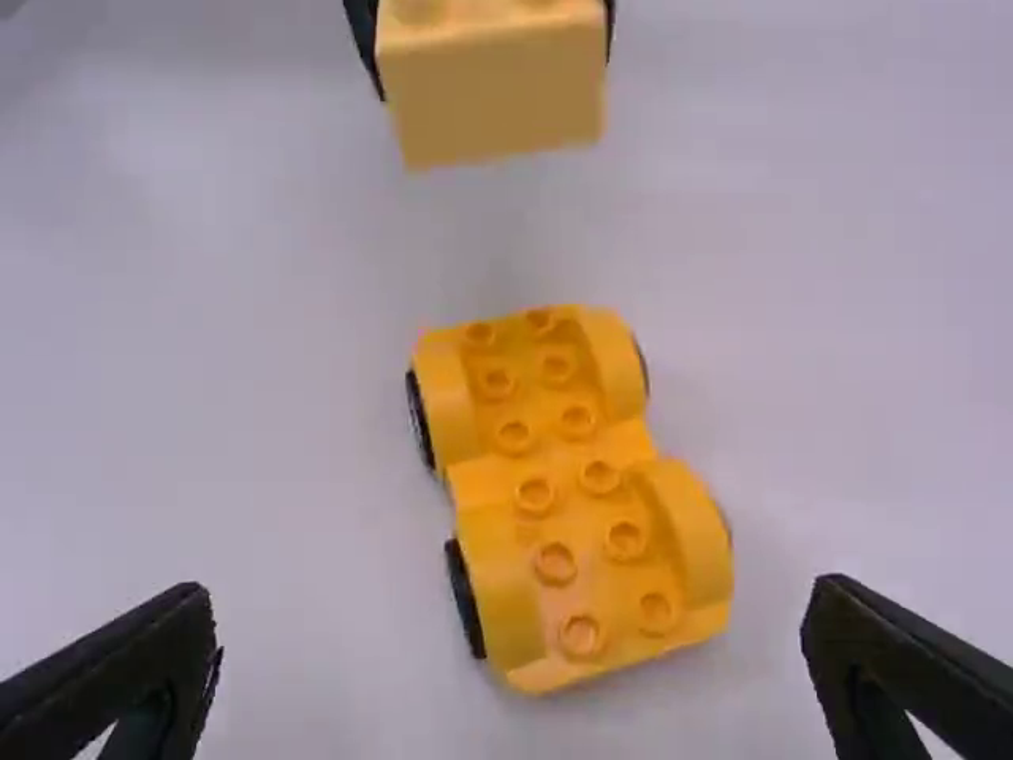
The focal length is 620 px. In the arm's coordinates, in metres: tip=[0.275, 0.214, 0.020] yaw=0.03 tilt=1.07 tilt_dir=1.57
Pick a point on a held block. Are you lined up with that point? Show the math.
Held block: pixel (496, 94)
Where the gripper would land, going straight down: (505, 662)
Offset right in the image: about -0.004 m
Offset up in the image: about 0.059 m
Image right, in the arm's axes = (cos(yaw), sin(yaw)) = (cos(0.03), sin(0.03)) = (1.000, 0.030)
Image up, in the arm's axes = (-sin(yaw), cos(yaw)) = (-0.030, 1.000)
Move = offset right * image right + offset up * image up = -0.004 * (1.000, 0.030) + 0.059 * (-0.030, 1.000) = (-0.006, 0.059) m
Target = tip + move = (0.275, 0.214) + (-0.006, 0.059) = (0.269, 0.273) m
Length of the move = sqrt((-0.006)^2 + 0.059^2) = 0.059 m
Lined up (within 0.02 m)? 0.059 >= 0.02, so no
